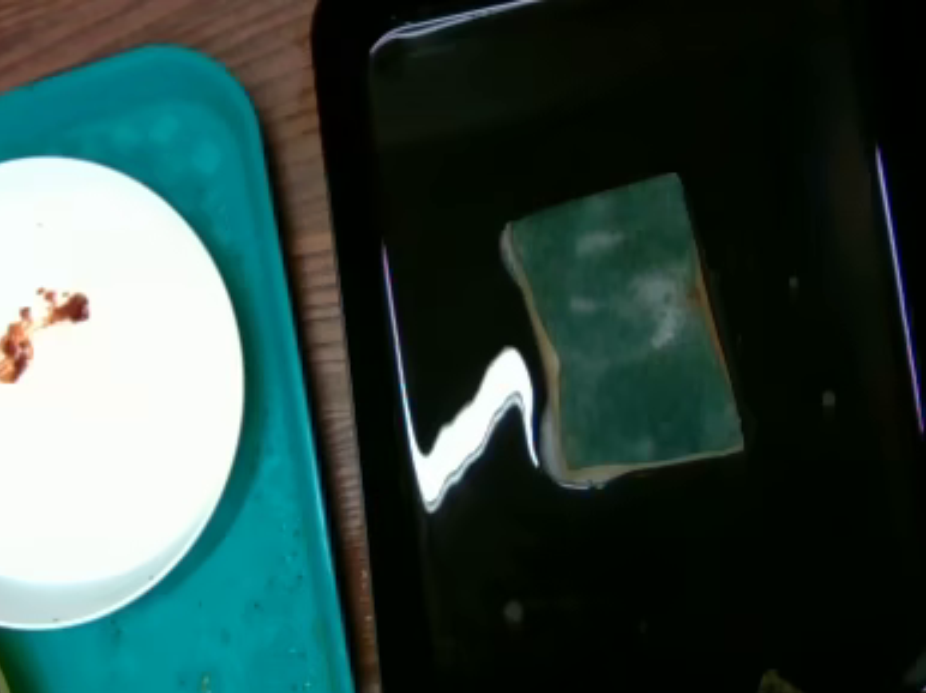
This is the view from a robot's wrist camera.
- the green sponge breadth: 6 cm
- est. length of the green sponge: 10 cm
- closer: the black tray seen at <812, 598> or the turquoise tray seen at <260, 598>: The black tray
